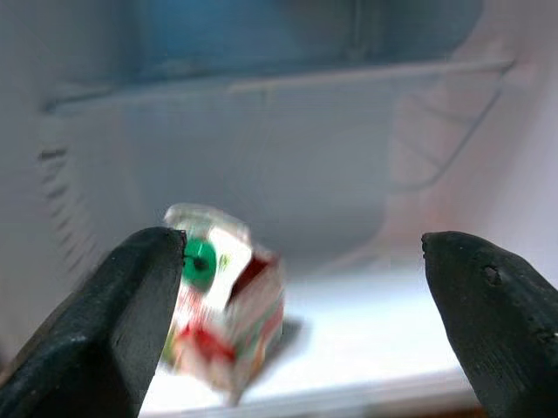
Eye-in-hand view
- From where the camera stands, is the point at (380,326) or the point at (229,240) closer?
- The point at (229,240).
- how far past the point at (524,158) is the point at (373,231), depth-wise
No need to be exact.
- About 14 centimeters.
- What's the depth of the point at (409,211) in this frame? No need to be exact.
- About 39 centimeters.
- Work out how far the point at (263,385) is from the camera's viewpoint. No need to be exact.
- About 23 centimeters.
